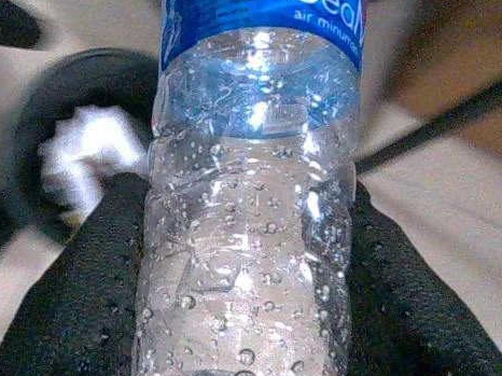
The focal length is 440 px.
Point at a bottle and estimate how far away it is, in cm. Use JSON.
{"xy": [241, 318], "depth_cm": 6.3}
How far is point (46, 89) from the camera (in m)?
0.497
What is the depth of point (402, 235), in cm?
7.2
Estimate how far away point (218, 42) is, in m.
0.084
